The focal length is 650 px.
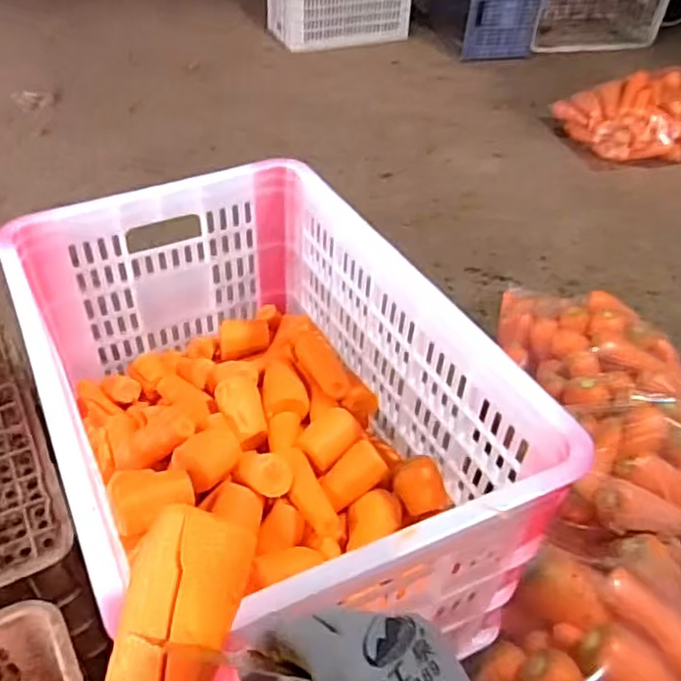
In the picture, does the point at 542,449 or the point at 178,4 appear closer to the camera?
the point at 542,449

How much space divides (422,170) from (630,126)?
517mm

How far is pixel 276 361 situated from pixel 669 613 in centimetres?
49.7

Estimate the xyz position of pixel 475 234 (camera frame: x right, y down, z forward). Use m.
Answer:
(0.314, -0.248, 1.582)

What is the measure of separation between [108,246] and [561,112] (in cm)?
155.2

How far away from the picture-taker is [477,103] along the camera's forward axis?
2.006m

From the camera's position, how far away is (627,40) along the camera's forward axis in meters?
2.418

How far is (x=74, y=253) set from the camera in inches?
27.76

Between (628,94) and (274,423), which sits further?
(628,94)

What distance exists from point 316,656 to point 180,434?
37.0cm

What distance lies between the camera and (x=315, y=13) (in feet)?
7.400

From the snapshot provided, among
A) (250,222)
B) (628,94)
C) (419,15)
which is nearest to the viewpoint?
(250,222)

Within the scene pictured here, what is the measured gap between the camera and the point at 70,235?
2.273 ft

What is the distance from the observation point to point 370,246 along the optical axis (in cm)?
66.8

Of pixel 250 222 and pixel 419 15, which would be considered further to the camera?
pixel 419 15

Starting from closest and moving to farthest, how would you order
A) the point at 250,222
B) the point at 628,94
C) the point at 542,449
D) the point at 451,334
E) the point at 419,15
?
1. the point at 542,449
2. the point at 451,334
3. the point at 250,222
4. the point at 628,94
5. the point at 419,15

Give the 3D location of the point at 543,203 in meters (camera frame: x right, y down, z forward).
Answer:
(0.517, -0.349, 1.743)

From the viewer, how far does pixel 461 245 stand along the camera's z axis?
1.557 m

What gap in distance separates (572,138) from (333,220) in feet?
4.786

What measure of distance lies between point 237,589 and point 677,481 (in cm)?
65.3

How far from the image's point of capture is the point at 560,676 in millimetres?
661

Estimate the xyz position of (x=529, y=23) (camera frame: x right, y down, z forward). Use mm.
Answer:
(609, -1028, 2227)

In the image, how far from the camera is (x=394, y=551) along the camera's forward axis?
41.4 cm
